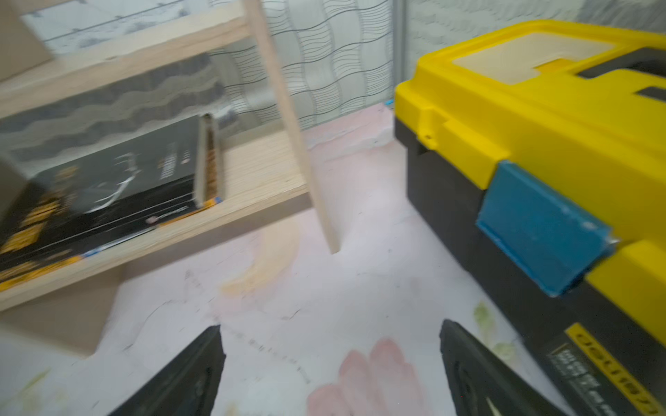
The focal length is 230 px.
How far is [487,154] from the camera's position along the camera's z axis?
0.159 meters

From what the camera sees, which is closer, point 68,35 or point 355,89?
point 68,35

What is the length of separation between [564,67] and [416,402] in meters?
0.274

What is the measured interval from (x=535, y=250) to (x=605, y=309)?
0.037 meters

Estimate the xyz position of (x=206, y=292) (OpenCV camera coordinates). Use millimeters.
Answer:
(-165, 109, 312)

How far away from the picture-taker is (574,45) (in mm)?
191

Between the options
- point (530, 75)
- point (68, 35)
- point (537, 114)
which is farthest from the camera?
point (68, 35)

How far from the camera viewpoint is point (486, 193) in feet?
0.566

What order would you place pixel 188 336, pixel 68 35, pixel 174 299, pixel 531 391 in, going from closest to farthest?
pixel 531 391 < pixel 188 336 < pixel 174 299 < pixel 68 35

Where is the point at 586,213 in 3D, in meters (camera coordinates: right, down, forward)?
(0.129, 0.004, 0.117)

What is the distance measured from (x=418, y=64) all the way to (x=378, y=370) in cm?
27.4

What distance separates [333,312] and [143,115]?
517 millimetres

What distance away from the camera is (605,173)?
107 mm

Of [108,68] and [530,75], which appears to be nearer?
[108,68]

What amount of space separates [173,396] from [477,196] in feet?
0.666

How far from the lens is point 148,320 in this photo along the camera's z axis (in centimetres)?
30.0

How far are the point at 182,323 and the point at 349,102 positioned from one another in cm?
53.5

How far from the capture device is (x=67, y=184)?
274 millimetres

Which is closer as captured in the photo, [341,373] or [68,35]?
[341,373]

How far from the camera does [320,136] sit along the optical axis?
523mm

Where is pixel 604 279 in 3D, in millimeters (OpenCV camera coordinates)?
(135, 34, 114)

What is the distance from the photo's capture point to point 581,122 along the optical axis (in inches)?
5.07

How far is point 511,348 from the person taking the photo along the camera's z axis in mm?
210
